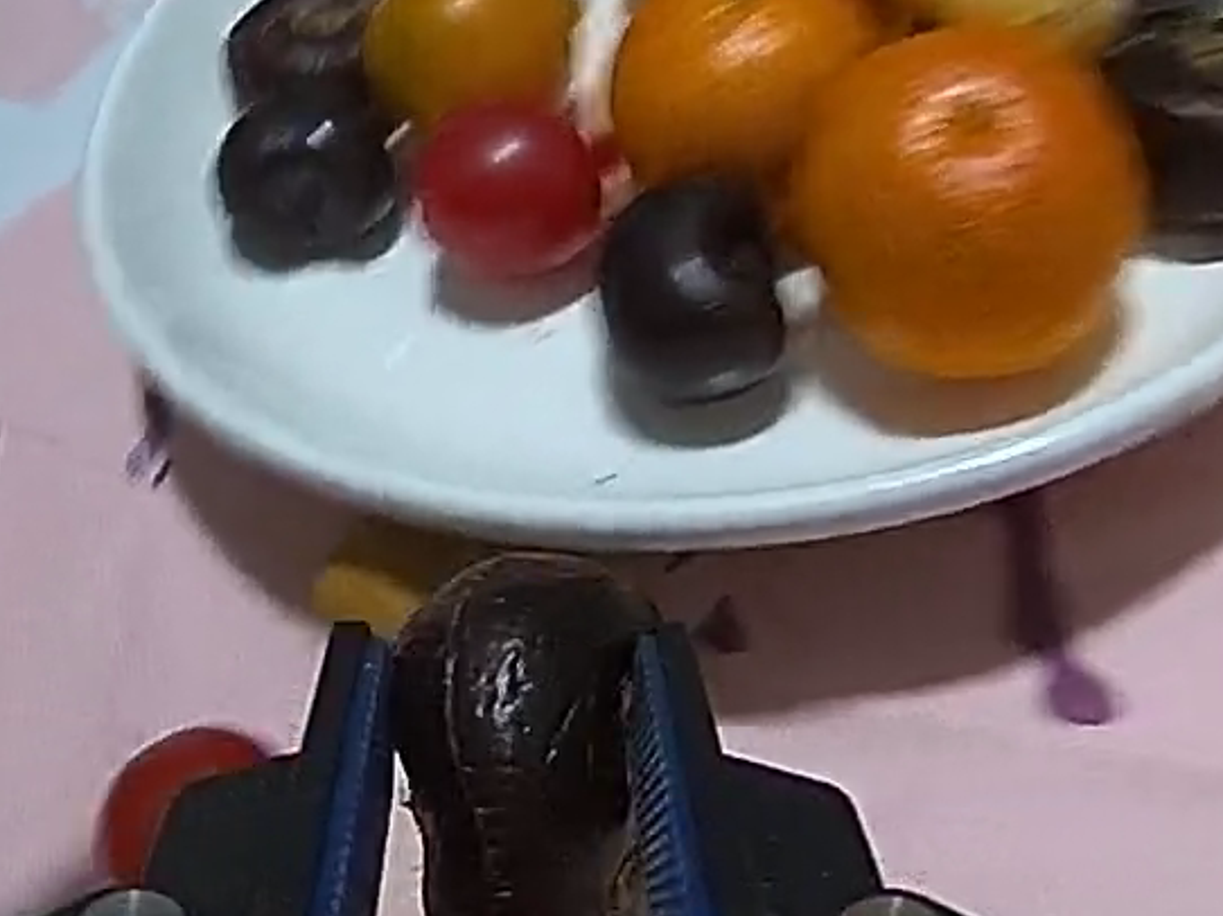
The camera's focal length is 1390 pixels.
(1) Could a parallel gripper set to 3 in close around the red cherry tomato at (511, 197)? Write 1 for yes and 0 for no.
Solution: 1
